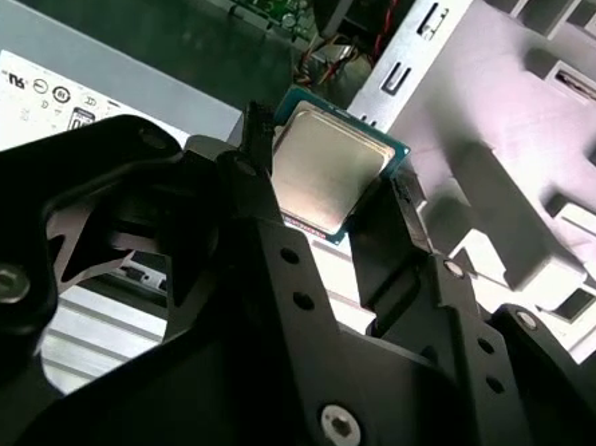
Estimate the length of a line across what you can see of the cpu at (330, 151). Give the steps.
True size ≈ 3.3 cm
Opposite edges: (294, 218), (350, 116)
Size in pixels = sqrt((350 - 294)^2 + (218 - 116)^2) = 116 px
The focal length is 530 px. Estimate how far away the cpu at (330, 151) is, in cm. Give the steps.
Depth = focal length * true size / size in pixels = 530 * 3.3 / 116 = 15.1 cm
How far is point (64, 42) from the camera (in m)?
0.193
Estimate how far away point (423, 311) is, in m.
0.110
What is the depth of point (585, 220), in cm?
39.5
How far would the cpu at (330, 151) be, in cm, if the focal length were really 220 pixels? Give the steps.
Depth = focal length * true size / size in pixels = 220 * 3.3 / 116 = 6.3 cm
